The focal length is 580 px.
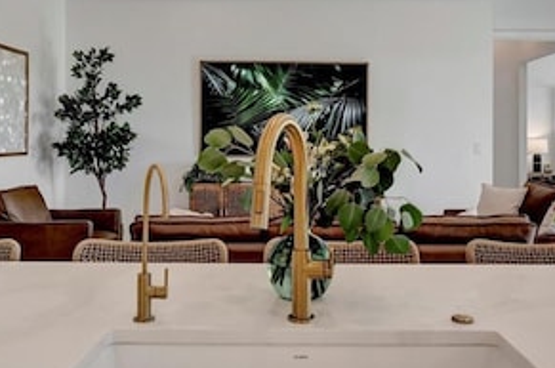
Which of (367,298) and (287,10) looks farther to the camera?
(287,10)

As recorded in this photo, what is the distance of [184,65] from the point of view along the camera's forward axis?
5777 millimetres

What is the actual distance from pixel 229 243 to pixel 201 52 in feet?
11.0

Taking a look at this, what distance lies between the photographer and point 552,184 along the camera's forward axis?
704 centimetres

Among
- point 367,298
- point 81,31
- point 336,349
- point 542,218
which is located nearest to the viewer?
point 336,349

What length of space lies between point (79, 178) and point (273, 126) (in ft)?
17.3

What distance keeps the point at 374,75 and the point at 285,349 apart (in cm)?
504

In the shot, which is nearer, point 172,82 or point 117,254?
point 117,254

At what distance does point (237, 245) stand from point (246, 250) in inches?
2.4

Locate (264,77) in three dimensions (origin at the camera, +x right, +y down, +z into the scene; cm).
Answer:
(-13, -109, 577)

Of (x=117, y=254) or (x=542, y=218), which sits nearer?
(x=117, y=254)

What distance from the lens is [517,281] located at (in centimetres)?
135

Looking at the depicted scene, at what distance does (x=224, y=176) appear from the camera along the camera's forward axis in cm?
118

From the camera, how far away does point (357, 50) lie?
578cm

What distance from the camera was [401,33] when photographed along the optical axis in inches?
226

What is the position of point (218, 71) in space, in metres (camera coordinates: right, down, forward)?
(-0.60, -1.14, 5.77)

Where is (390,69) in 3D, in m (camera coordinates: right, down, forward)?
(1.14, -1.17, 5.78)

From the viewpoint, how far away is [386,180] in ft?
3.78

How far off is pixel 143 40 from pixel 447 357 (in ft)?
17.3

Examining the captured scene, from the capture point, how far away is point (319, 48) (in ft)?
18.9

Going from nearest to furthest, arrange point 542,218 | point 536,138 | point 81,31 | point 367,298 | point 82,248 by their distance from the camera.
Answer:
1. point 367,298
2. point 82,248
3. point 542,218
4. point 81,31
5. point 536,138

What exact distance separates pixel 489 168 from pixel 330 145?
4946mm

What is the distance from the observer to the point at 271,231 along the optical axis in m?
2.95
